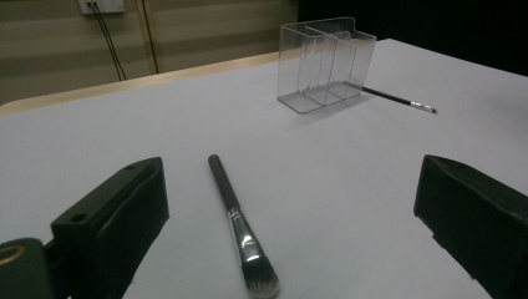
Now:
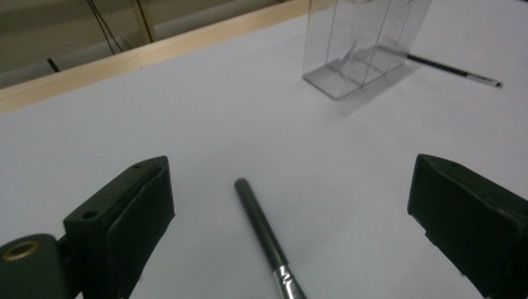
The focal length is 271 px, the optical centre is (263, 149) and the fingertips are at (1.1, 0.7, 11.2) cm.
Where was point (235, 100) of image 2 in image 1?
[219, 110]
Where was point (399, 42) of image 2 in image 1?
[351, 74]
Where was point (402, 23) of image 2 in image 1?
[352, 58]
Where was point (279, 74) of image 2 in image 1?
[258, 96]
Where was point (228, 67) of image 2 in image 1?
[216, 90]
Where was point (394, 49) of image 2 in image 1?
[351, 82]
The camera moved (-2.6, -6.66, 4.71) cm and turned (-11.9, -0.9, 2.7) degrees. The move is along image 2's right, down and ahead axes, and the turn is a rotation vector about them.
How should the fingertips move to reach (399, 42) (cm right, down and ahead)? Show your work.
Match in image 1: (351, 74)
Lens distortion: small
Corrected for the turn = (351, 74) rotated by (11.9, 0.9, -2.7) degrees = (358, 3)
Parallax in x = 358 - 399 = -41 px
Pixels from centre = 358 - 263 = 95 px
Depth = (focal length × move right - pixels from centre × move ahead) / parallax = (271 × (-2.6) - 95 × 4.71) / (-41) = (-704.6 - 447.45) / (-41) = -1152.05 / (-41) = 28.1 cm
Right of the camera ≈ 14.3 cm
Down from the camera ≈ -11.1 cm
Offset = (right, down, depth) - fingertips = (14.3, -11.1, 28.1) - (1.1, 0.7, 11.2) = (13.2, -11.8, 16.9) cm
Between the fingers? no
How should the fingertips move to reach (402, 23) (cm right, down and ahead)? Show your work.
Match in image 1: (352, 58)
Lens distortion: small
Corrected for the turn = (352, 58) rotated by (11.9, 0.9, -2.7) degrees = (360, -16)
Parallax in x = 360 - 402 = -42 px
Pixels from centre = 360 - 263 = 97 px
Depth = (focal length × move right - pixels from centre × move ahead) / parallax = (271 × (-2.6) - 97 × 4.71) / (-42) = (-704.6 - 456.87) / (-42) = -1161.47 / (-42) = 27.7 cm
Right of the camera ≈ 14.5 cm
Down from the camera ≈ -13.0 cm
Offset = (right, down, depth) - fingertips = (14.5, -13.0, 27.7) - (1.1, 0.7, 11.2) = (13.4, -13.7, 16.5) cm
Between the fingers? no
